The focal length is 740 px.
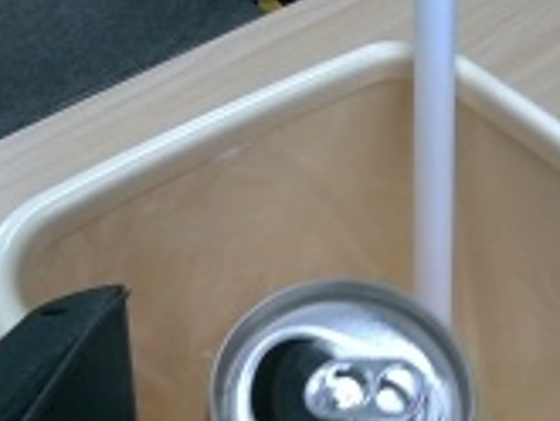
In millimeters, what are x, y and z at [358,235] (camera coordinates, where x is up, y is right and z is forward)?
(-9, 28, 262)

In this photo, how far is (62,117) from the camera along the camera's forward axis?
421mm

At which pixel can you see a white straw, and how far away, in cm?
(436,110), 20.4 cm

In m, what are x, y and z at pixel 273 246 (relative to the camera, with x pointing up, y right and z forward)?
(-0.012, -0.002, 0.245)

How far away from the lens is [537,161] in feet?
0.702

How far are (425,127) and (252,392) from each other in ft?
0.307

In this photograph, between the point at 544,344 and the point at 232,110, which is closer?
the point at 232,110

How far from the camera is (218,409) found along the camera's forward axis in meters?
0.147

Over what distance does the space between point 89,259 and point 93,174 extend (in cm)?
2.3

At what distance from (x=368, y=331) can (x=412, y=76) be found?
10.4cm

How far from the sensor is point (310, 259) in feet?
0.846

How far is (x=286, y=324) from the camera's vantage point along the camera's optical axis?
158 millimetres

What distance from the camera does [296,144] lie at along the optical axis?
0.742 ft

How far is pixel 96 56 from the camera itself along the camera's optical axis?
1.456m

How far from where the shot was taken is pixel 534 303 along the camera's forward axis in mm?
244

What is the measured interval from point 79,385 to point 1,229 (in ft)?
0.335

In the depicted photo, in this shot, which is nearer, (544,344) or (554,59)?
(544,344)

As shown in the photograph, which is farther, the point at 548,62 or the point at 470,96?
the point at 548,62
